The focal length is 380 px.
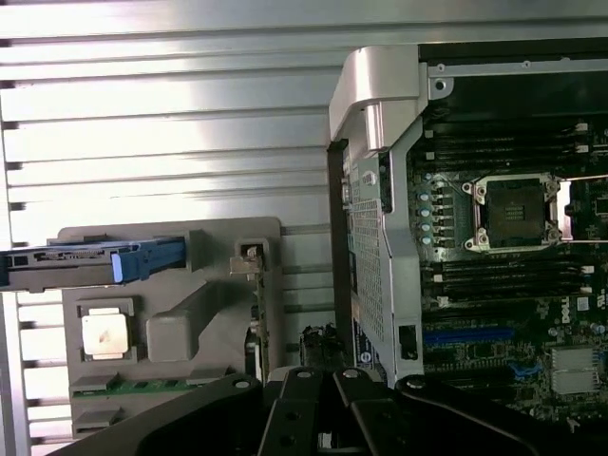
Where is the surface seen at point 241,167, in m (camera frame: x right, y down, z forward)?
(-0.061, -0.065, 0.375)

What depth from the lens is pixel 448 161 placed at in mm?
358

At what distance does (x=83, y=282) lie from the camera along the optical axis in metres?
0.22

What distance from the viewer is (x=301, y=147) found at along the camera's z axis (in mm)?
375

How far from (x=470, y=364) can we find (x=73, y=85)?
48.3 cm

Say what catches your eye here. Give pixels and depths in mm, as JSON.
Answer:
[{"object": "case wall", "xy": [370, 238], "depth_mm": 261}]

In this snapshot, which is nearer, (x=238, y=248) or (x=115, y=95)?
(x=238, y=248)

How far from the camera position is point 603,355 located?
0.37 meters

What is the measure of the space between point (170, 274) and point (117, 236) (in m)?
0.06

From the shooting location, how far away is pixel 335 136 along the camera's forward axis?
301mm

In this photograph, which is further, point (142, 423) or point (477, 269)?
point (477, 269)

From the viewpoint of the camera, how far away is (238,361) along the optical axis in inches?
14.79

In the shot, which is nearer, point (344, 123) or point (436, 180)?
point (344, 123)

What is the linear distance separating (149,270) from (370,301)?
15.8 cm

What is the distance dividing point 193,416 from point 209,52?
1.202ft

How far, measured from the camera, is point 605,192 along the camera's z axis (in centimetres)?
36.7

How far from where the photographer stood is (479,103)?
11.43 inches

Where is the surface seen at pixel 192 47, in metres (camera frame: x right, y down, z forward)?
(-0.110, -0.184, 0.370)
